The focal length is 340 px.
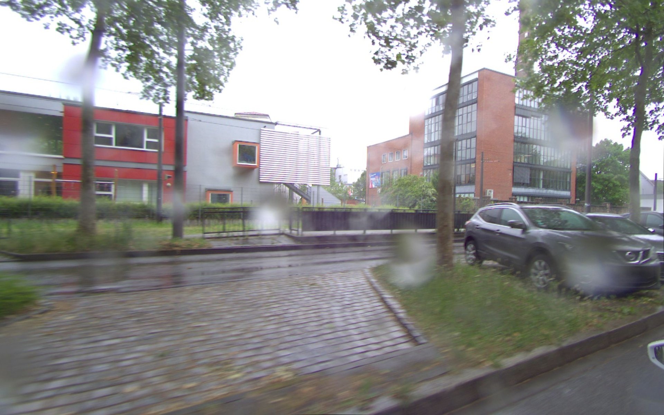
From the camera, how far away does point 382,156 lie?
5970 cm

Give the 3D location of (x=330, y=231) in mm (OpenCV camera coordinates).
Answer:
(-169, 771, 12970)

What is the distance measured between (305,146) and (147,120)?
11442 mm

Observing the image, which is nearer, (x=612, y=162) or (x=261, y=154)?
(x=261, y=154)

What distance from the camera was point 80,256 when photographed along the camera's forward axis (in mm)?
8830

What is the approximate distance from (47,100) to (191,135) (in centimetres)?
877

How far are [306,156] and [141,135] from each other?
39.1ft

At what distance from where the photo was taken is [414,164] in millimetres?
51502

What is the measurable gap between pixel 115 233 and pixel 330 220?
7.03 metres

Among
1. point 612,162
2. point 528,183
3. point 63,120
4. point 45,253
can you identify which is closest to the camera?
point 45,253

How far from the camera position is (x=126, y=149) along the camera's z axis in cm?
2226

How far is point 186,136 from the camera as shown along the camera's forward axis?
24244 millimetres

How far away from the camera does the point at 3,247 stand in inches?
314

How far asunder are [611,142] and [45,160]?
219ft

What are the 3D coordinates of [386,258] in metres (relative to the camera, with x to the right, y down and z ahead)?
(1.16, 1.04, 7.57)

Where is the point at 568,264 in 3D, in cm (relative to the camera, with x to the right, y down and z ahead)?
(386, 86, 562)

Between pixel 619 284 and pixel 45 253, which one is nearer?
pixel 619 284

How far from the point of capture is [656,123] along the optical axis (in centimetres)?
1611

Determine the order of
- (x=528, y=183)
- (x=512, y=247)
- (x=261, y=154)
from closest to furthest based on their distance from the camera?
(x=512, y=247) < (x=261, y=154) < (x=528, y=183)

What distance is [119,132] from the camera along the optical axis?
83.2 ft

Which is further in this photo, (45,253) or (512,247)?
(45,253)

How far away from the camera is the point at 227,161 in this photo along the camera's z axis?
25.6 metres

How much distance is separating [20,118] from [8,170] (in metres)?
7.25
